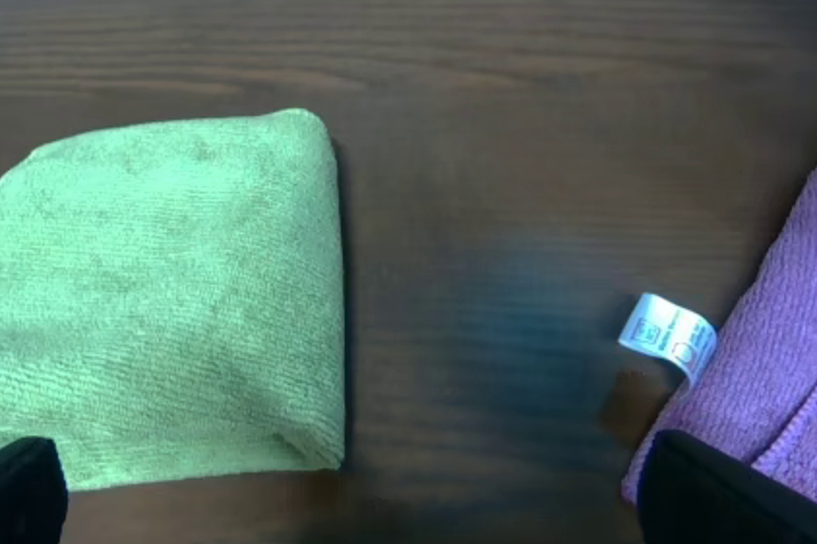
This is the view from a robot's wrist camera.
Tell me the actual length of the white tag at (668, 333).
~26 millimeters

